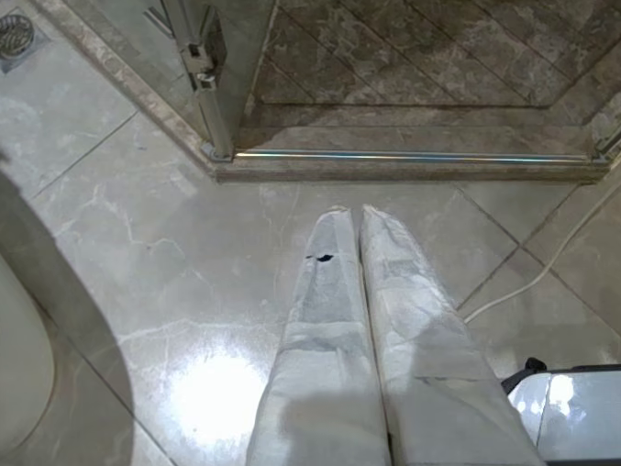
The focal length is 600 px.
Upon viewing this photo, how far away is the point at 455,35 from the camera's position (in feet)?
3.436

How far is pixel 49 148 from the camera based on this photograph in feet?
3.314

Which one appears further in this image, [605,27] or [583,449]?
[605,27]

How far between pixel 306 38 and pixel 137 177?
0.376 m

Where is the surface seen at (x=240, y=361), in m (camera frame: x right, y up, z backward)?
(-0.105, -0.195, -0.893)

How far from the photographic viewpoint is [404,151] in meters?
0.968

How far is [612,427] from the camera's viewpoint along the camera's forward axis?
62.1cm

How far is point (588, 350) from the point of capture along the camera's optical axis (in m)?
0.894

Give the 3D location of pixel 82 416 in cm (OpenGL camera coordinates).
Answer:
(-33.8, -27.1, -86.9)

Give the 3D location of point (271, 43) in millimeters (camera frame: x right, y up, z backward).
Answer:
(-67, 326, -1044)

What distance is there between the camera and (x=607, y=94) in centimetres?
101.0

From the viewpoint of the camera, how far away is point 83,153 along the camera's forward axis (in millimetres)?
1006

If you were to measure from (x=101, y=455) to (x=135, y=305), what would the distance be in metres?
0.224

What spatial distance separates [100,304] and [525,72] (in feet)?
2.607

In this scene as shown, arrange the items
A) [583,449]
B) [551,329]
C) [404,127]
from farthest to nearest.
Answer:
1. [404,127]
2. [551,329]
3. [583,449]

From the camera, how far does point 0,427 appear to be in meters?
0.730

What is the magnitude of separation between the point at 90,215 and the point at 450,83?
637 millimetres

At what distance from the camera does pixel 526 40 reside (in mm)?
1042

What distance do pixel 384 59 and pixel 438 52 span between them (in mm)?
92

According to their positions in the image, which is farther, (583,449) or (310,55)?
(310,55)

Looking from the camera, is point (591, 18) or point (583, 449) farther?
point (591, 18)

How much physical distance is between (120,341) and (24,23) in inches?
24.58

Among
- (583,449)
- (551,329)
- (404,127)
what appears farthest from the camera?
(404,127)
